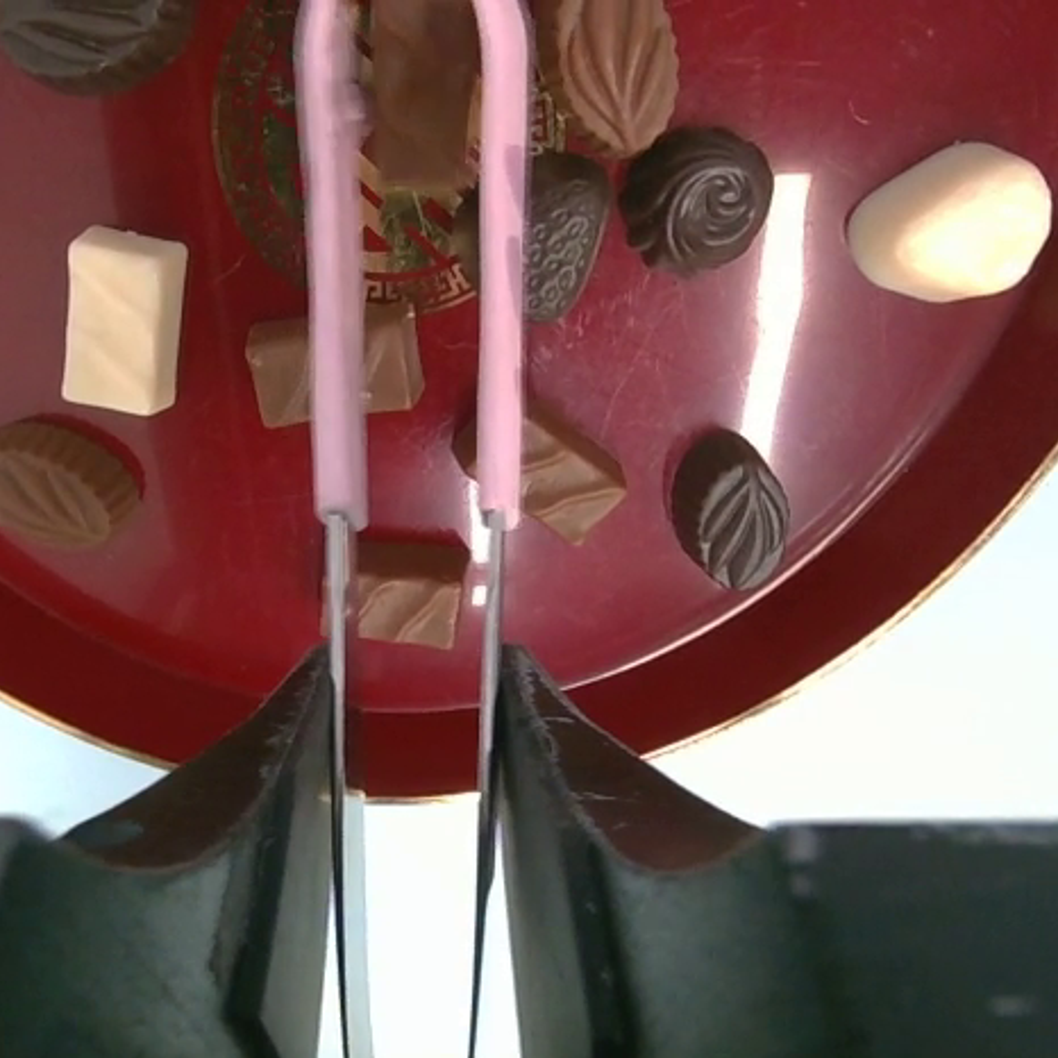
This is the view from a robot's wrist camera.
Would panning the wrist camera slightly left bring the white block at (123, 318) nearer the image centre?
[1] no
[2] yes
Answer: 2
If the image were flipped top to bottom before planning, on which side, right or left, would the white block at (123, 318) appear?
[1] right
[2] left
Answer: 2
